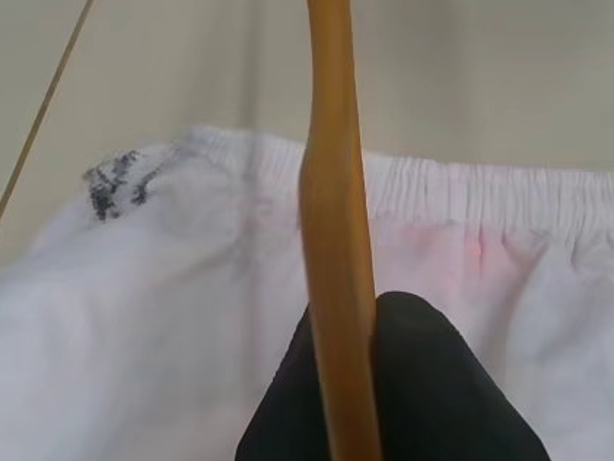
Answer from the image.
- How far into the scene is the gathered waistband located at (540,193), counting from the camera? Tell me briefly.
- I'd estimate 25.5 cm.
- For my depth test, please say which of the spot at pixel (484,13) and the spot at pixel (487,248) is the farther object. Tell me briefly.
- I'd go with the spot at pixel (484,13).
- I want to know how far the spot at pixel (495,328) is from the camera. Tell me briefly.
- Roughly 20.9 cm from the viewpoint.
